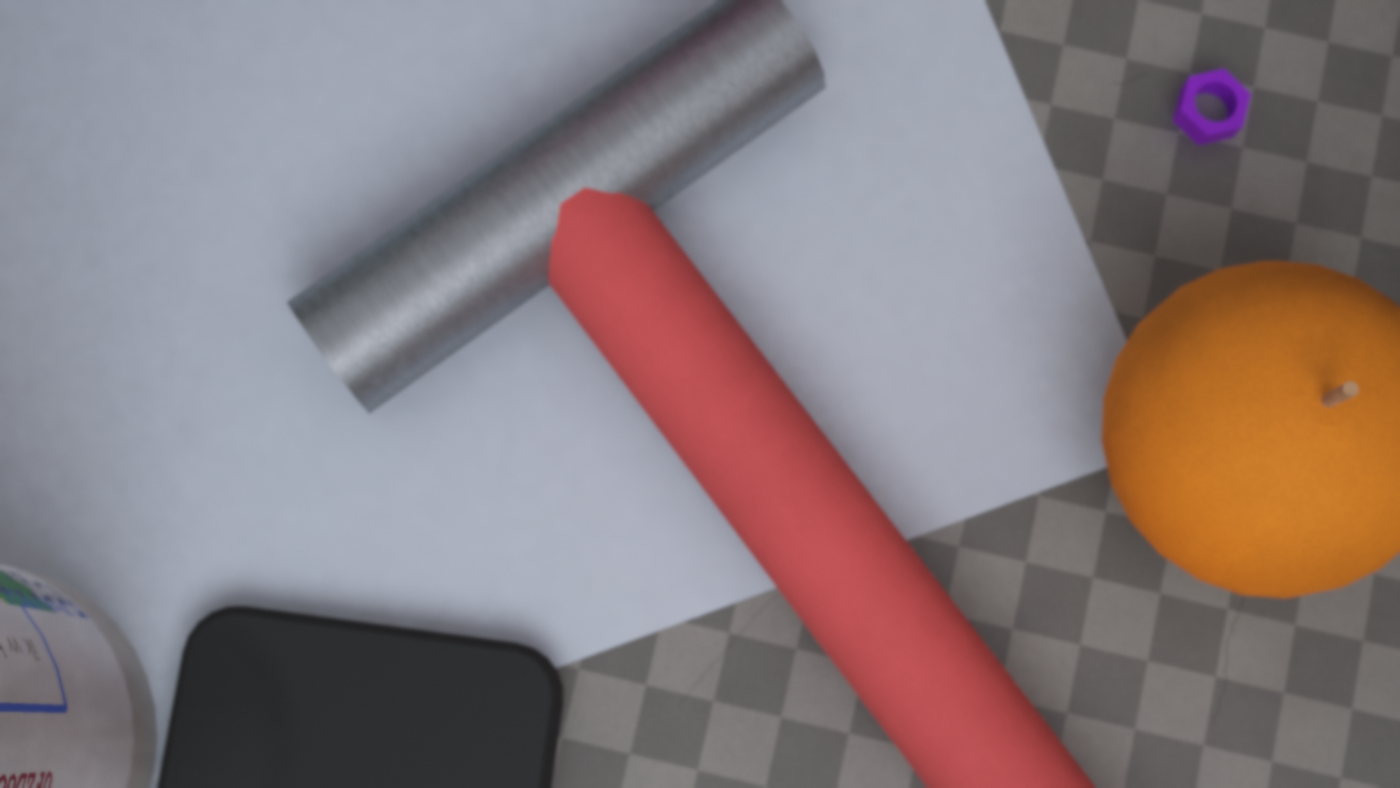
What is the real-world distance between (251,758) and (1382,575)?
22.1 centimetres

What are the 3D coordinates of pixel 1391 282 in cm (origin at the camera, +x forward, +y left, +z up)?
(35.5, -14.0, 2.3)

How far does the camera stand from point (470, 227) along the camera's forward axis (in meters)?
0.33

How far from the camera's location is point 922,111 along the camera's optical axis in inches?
14.20

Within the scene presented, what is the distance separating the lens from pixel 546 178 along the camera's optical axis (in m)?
0.33

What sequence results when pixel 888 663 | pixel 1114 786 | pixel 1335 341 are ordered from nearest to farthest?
pixel 1335 341 < pixel 888 663 < pixel 1114 786

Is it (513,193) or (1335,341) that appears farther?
(513,193)

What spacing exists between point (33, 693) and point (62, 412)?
0.09 meters

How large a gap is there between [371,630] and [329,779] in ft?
0.09

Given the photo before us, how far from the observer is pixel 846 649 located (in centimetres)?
32.0

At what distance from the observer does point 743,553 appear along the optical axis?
343 mm

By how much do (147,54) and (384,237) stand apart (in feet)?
0.24

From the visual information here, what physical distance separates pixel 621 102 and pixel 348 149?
62 millimetres

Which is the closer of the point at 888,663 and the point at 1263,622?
the point at 888,663

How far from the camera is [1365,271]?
0.35 m

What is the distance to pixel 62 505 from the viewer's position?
34.5 cm

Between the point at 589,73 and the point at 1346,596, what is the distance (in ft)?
0.60

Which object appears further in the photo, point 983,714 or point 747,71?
point 747,71

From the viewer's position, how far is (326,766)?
1.074 feet

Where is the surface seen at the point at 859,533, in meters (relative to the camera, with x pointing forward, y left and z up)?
(0.320, -0.029, -0.025)

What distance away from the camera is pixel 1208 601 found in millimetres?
343

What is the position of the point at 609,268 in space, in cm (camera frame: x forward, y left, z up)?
(32.8, 1.7, 2.3)

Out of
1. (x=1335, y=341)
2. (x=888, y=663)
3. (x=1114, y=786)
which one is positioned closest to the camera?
(x=1335, y=341)
